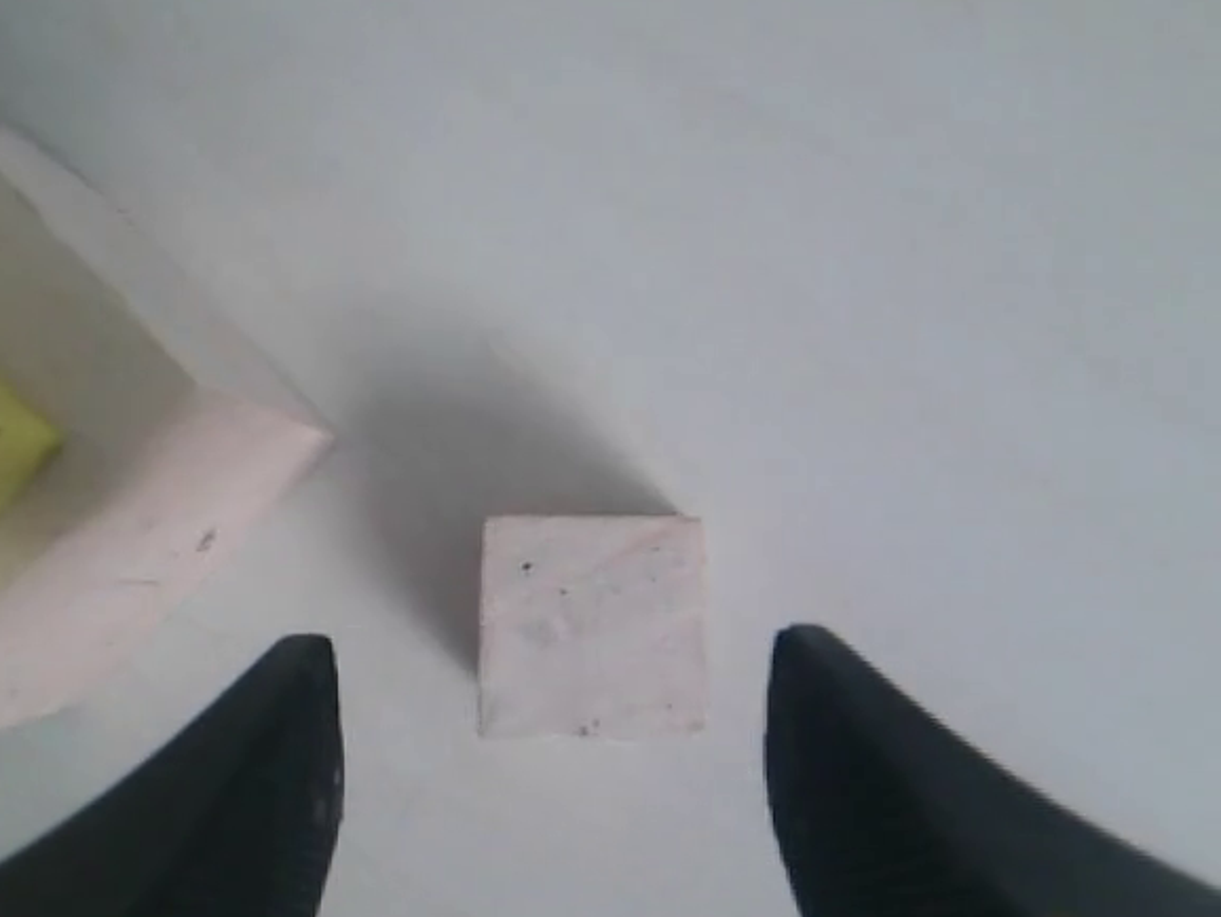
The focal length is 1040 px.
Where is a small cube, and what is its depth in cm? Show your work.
Position in the image: (590, 601)
Opposite edges: (482, 627), (702, 627)
Apparent size = 702 - 482 = 220 px
Real size: about 3.8 cm
Distance = focal length * real size / apparent size = 1040 * 3.8 / 220 = 18.0 cm
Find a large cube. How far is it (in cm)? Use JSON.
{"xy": [186, 438], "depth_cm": 16.3}
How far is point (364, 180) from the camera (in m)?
0.237
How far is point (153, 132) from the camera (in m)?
0.242
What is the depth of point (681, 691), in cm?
18.0
